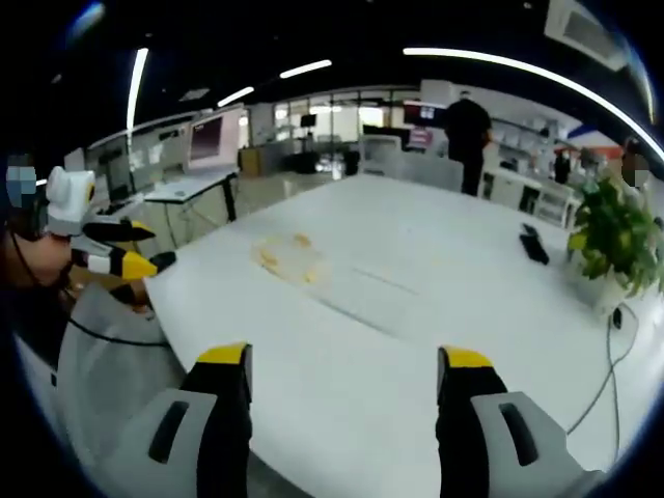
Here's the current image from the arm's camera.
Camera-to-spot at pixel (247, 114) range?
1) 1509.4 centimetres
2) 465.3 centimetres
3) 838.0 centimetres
2)
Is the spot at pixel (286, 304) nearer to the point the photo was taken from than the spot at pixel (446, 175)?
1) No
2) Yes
2)
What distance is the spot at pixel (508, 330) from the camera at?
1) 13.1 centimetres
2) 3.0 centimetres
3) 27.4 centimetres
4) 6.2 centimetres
3)
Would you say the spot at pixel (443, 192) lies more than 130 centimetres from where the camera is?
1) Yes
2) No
2)
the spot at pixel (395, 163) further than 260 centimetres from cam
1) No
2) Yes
1)
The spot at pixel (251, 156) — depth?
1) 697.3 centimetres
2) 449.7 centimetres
2)
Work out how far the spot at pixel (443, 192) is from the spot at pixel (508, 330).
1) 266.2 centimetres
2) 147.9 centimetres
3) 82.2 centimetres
3)
